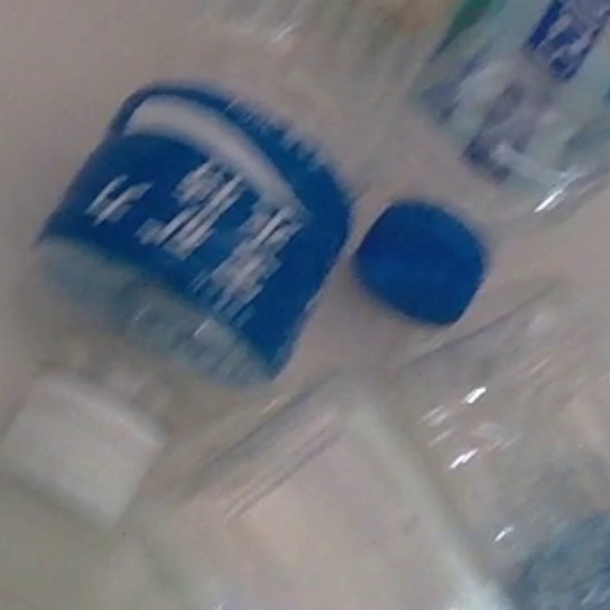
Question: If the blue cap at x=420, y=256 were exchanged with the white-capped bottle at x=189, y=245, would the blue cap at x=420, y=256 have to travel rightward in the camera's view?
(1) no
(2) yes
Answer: 1

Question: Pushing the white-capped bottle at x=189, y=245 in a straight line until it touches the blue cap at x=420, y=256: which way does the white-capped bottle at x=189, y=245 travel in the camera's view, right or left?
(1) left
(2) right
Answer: 2

